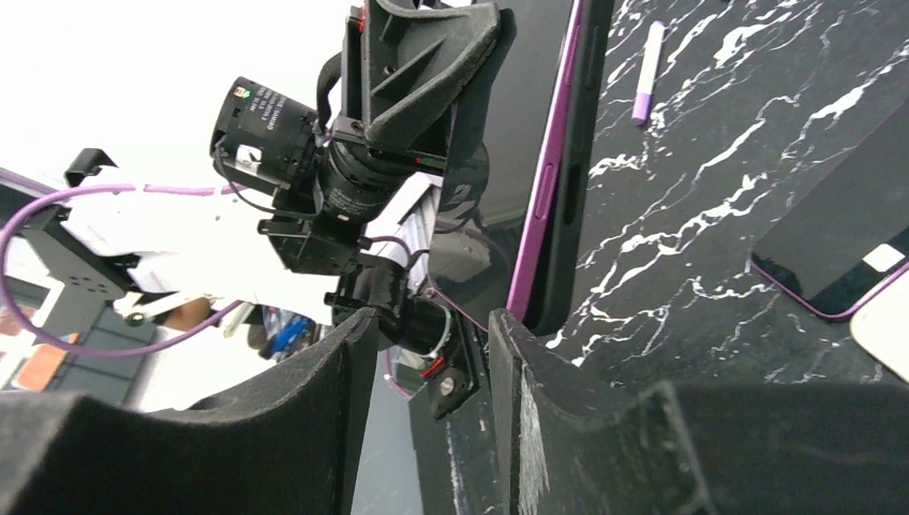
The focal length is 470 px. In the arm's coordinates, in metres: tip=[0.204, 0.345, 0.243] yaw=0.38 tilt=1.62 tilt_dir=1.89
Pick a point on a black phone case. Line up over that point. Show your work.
Black phone case: pixel (553, 283)
Where the gripper would land: (751, 473)
Offset right in the picture ≈ 0.031 m (measured in the arm's xy plane; from this camera angle, the point appears left of the landing spot)
Offset up in the picture ≈ 0.006 m
Picture right, in the arm's axes = (cos(yaw), sin(yaw)) = (cos(0.38), sin(0.38)) = (0.929, 0.371)
Picture up, in the arm's axes = (-sin(yaw), cos(yaw)) = (-0.371, 0.929)
Move = offset right · picture right + offset up · picture up = 0.031 · (0.929, 0.371) + 0.006 · (-0.371, 0.929) = (0.027, 0.017) m
Goal = tip + move = (0.204, 0.345) + (0.027, 0.017) = (0.231, 0.362) m
Length of the move = √(0.027² + 0.017²) = 0.032 m
Already lined up (within 0.02 m)? 0.032 ≥ 0.02, so no
